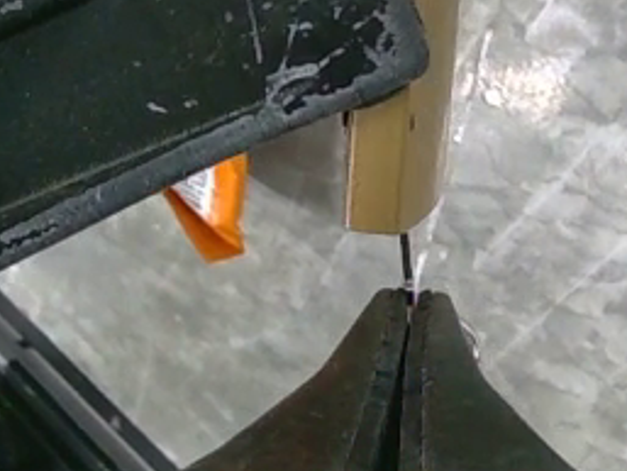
the spot at pixel (598, 145) depth from viewpoint = 29 cm.
range to the spot at pixel (257, 467) = 8 cm.
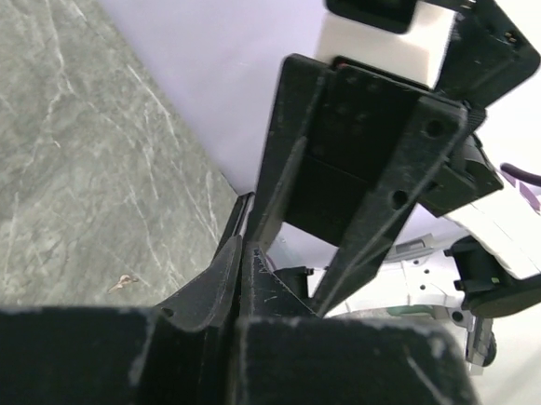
the spot at pixel (535, 397) depth from viewpoint = 120 cm.
range to the spot at pixel (114, 194) = 46 cm.
